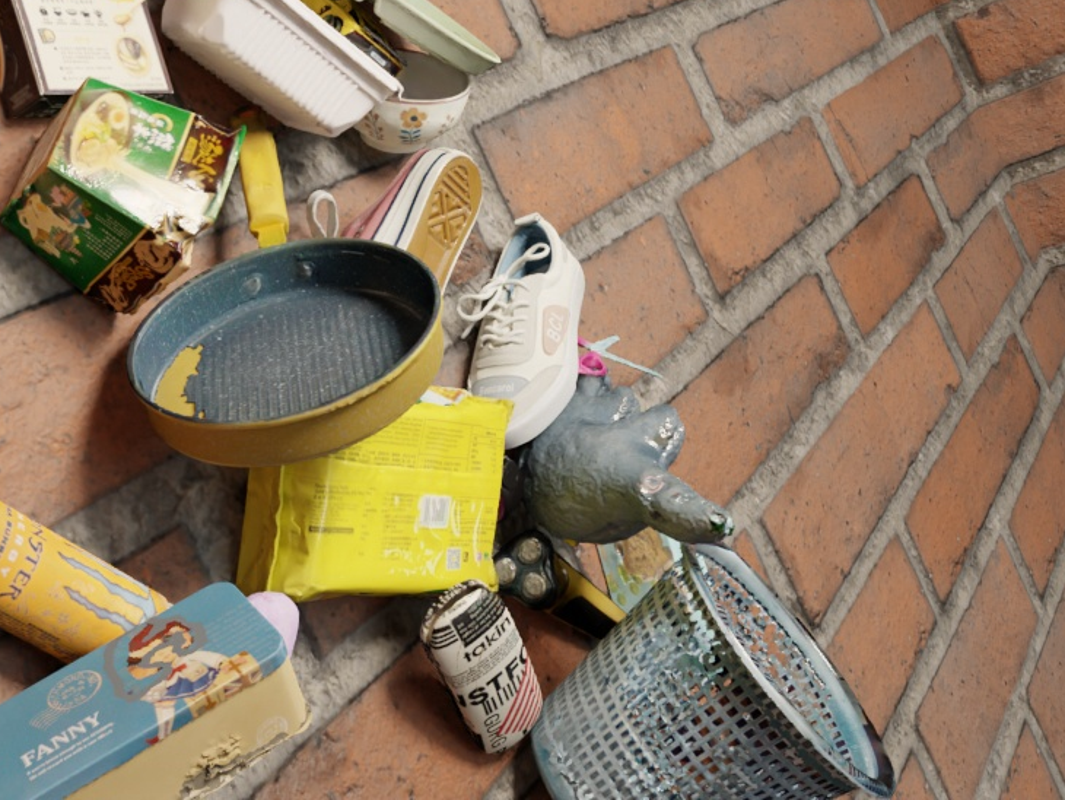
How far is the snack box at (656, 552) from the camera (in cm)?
117.1
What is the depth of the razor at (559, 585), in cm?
109.1
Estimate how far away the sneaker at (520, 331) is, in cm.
112.5
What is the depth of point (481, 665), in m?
0.924
